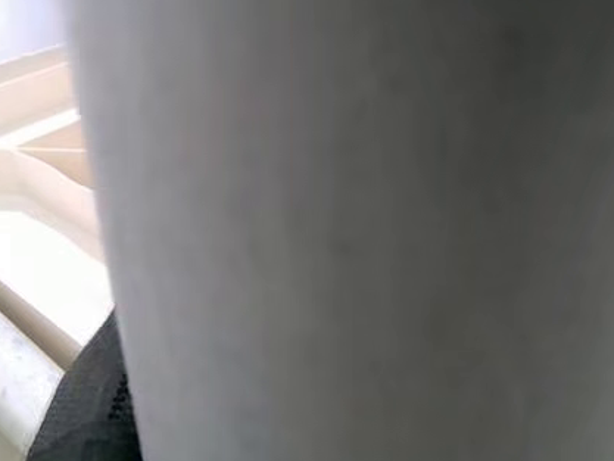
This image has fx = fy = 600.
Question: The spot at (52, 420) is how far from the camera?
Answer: 6.3 centimeters.

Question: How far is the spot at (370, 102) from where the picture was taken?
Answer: 4.5 centimeters.

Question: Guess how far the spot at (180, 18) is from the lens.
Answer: 4.4 centimeters.

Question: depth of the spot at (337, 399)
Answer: 5.8 centimeters.

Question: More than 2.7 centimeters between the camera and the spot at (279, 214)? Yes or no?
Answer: Yes.

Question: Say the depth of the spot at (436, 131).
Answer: 4.6 centimeters.

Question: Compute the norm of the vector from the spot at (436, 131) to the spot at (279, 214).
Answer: 1.4 centimeters.

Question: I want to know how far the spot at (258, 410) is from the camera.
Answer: 6.0 centimeters.

